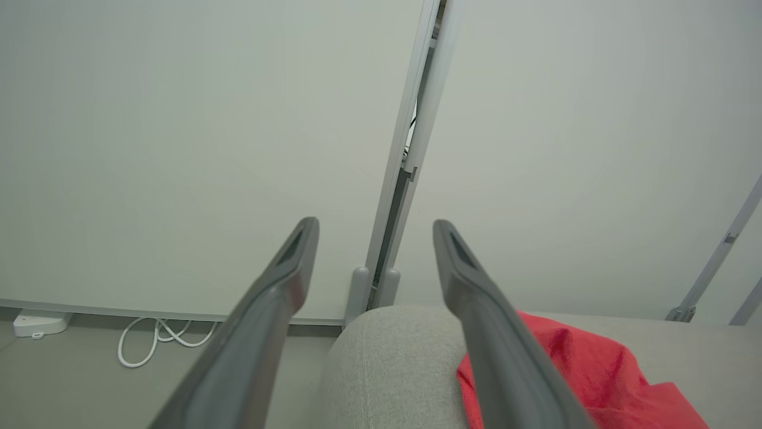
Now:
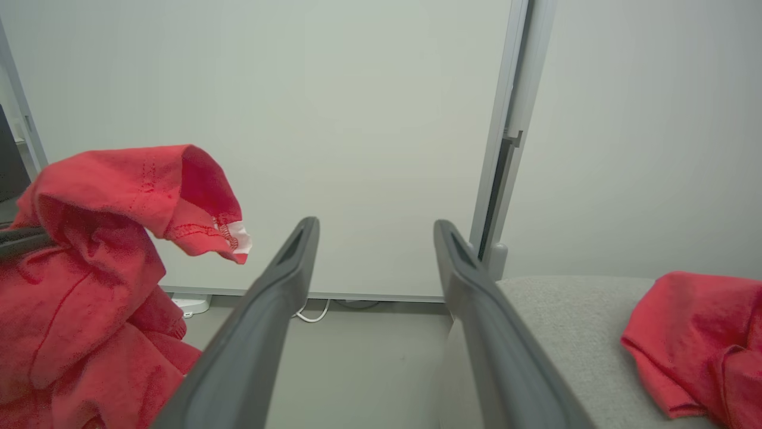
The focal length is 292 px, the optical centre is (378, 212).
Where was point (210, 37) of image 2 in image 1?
[92, 24]
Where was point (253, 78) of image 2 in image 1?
[139, 75]
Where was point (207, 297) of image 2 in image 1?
[66, 315]
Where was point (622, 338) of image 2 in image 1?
[457, 370]
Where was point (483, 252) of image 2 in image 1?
[380, 277]
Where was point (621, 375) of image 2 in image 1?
[450, 406]
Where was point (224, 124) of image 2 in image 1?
[98, 120]
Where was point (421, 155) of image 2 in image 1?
[321, 179]
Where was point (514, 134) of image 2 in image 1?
[410, 170]
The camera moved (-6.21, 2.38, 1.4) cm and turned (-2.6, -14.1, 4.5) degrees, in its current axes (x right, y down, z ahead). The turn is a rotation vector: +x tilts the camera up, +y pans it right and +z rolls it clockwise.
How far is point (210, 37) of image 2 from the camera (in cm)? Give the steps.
Match in image 1: (92, 24)
Lens distortion: too large to triangulate
Depth by eye ≈ 51.3 cm
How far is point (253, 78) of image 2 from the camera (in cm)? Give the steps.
Match in image 1: (139, 75)
Lens distortion: too large to triangulate
Depth by eye ≈ 54.1 cm
